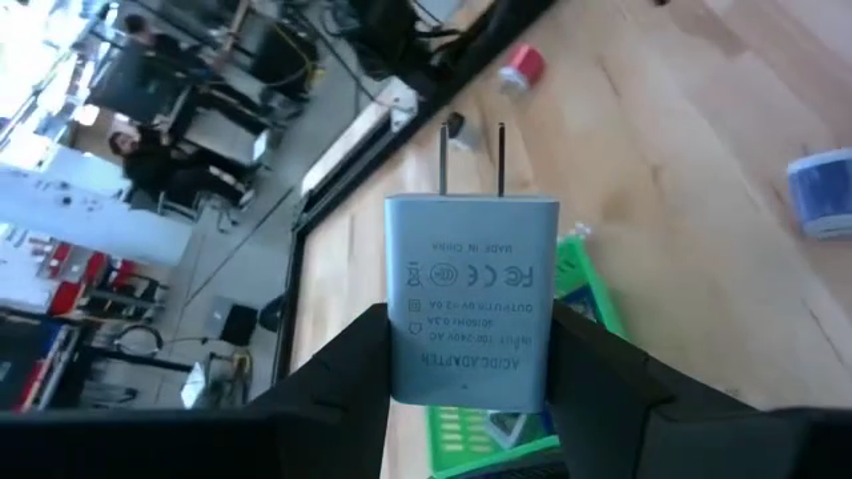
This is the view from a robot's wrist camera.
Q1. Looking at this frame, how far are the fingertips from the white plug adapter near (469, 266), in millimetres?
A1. 24 mm

